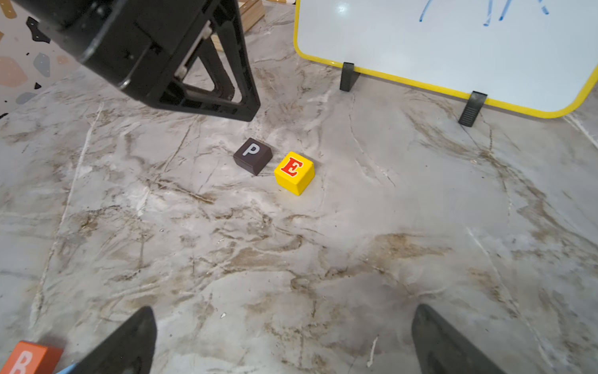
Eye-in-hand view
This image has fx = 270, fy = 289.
point column 120, row 287 depth (from camera) ... 23.3 centimeters.
distance point column 245, row 8 to point column 526, row 191 ... 45.0 centimeters.
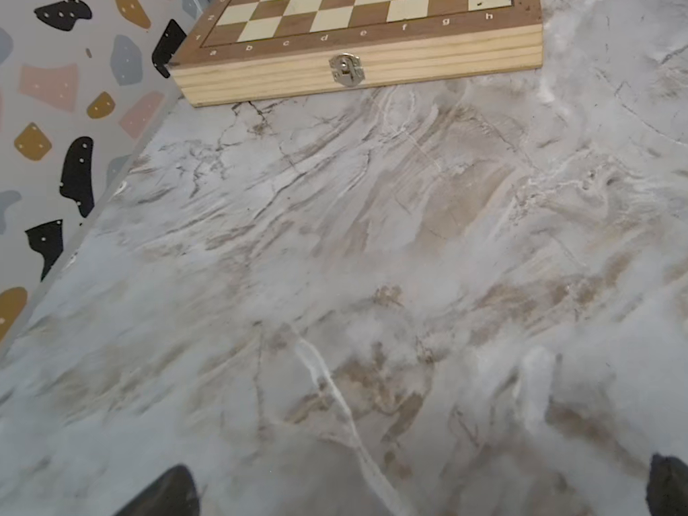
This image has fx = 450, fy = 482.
point column 241, row 413 depth (from camera) ... 19.3 centimeters.
distance point column 241, row 413 to point column 123, row 384 ... 6.0 centimeters.
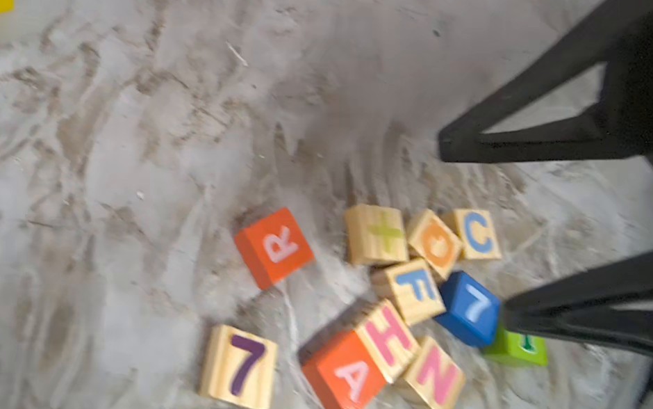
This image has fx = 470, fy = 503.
point column 10, row 156 depth (from camera) ... 19.0 centimeters.
distance point column 497, row 398 to point column 345, row 374 ... 11.7 centimeters.
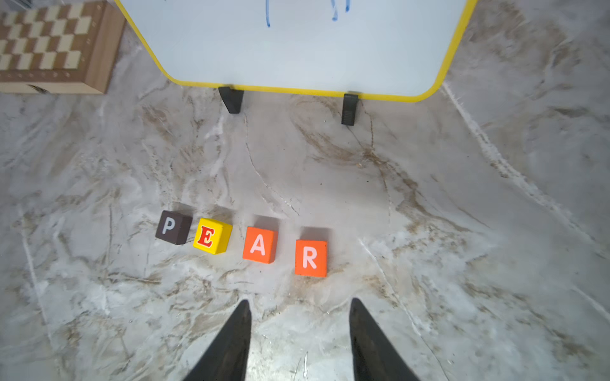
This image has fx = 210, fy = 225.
point column 516, row 213 depth (from camera) ... 17.9 centimeters.
distance point column 411, row 332 to point column 516, row 213 ... 12.8 centimeters.
